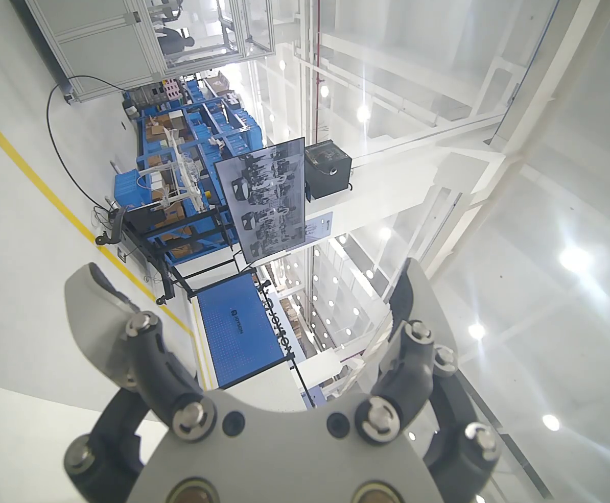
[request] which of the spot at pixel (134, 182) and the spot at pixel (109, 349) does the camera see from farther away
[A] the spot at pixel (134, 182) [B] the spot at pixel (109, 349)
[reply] [A]
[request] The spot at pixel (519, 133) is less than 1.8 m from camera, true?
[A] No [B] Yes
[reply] [A]
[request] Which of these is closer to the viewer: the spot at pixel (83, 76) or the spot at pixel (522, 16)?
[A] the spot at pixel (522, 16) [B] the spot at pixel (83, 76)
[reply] [B]
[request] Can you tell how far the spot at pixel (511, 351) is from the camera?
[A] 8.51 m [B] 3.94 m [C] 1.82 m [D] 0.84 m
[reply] [B]
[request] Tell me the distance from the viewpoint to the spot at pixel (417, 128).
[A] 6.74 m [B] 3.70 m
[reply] [B]
